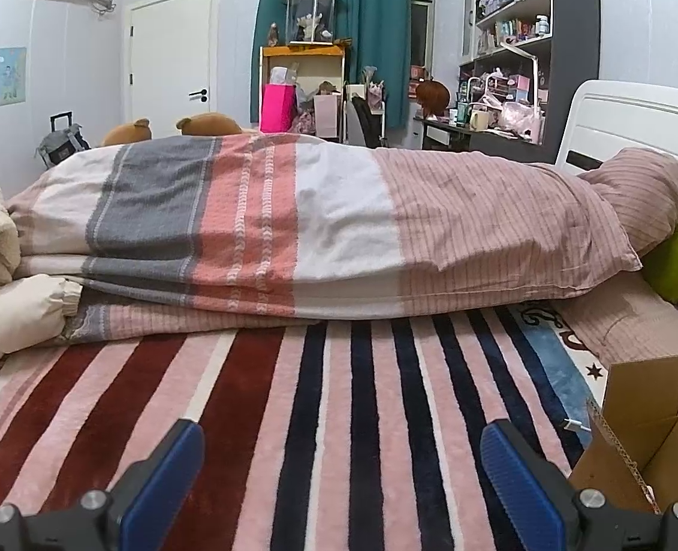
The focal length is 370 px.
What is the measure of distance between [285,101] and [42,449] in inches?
99.95

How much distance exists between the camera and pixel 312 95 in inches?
99.61

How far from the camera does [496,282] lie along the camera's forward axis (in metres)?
0.552

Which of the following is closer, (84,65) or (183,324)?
(183,324)

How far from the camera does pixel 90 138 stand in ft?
7.546

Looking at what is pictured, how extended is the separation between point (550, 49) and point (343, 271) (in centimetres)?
156.0

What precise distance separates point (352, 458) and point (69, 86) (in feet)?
10.042

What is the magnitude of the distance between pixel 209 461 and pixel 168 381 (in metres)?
0.149

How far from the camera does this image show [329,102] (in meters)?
2.406

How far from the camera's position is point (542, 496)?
0.064 meters

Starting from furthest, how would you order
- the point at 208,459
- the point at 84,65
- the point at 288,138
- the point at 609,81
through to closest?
the point at 84,65 → the point at 609,81 → the point at 288,138 → the point at 208,459

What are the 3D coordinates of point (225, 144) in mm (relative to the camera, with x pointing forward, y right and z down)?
(640, -212, -250)

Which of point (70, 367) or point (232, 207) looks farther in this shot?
point (232, 207)

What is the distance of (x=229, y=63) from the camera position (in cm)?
257.8

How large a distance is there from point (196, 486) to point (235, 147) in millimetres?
561

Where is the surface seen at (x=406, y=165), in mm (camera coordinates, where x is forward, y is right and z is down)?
(677, 128, -212)

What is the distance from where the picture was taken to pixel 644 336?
1.456 ft

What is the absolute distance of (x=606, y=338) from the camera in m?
0.496

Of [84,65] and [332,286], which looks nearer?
[332,286]

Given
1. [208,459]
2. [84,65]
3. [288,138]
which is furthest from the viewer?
[84,65]

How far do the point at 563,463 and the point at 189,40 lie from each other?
3.447 metres

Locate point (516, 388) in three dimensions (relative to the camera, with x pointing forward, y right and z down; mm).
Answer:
(456, 250, 152)

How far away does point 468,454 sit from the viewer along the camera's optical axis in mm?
357
